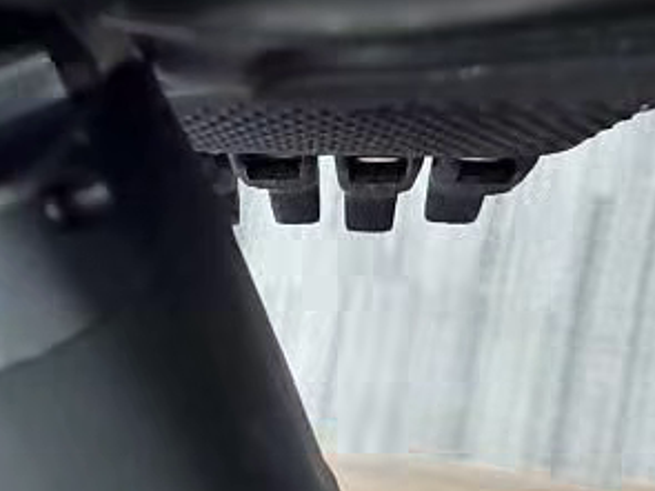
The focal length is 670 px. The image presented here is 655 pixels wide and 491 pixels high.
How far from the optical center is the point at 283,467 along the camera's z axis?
2.44 inches

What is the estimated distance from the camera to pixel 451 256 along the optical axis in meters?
1.03

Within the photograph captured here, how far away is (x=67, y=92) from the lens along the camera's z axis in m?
0.05

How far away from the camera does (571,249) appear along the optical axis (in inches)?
33.92

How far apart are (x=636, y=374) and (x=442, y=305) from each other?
31.4 centimetres

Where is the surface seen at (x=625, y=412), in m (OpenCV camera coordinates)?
(0.332, 0.187, 0.766)

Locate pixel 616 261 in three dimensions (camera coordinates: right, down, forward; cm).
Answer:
(33.6, 1.9, 80.9)

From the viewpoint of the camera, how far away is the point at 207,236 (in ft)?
0.19

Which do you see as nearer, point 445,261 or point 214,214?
point 214,214

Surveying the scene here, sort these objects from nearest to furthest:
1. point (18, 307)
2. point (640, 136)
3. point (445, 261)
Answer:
1. point (18, 307)
2. point (640, 136)
3. point (445, 261)

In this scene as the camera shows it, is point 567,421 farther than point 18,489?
Yes

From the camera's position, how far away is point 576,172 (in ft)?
2.88

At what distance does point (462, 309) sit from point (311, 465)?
950 mm

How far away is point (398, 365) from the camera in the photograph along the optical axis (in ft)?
3.56

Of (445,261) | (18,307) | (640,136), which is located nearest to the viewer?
(18,307)

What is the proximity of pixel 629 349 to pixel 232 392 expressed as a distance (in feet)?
2.64

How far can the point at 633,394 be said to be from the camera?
30.04 inches

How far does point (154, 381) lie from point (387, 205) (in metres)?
0.09

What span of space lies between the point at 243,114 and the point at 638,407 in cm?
79.6

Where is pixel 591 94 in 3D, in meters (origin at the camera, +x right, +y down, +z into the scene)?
(0.023, -0.013, 0.062)

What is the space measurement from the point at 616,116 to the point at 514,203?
90.8 centimetres

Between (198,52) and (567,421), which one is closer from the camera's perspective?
(198,52)

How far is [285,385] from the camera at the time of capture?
0.215ft
